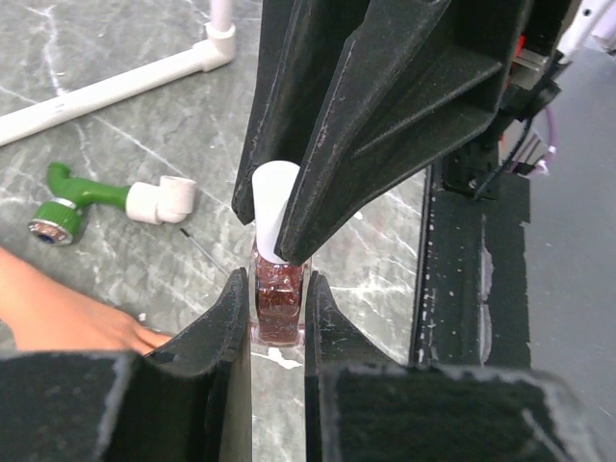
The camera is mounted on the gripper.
Question: between point 531,219 and point 397,151 which is further from camera
a) point 531,219 b) point 397,151
Answer: a

Question: Which is the more distant of point 518,357 and point 477,139?
a) point 477,139 b) point 518,357
Answer: a

Question: Determine the distance from point 477,139 to point 148,103.
a) 18 cm b) 40 cm
Answer: b

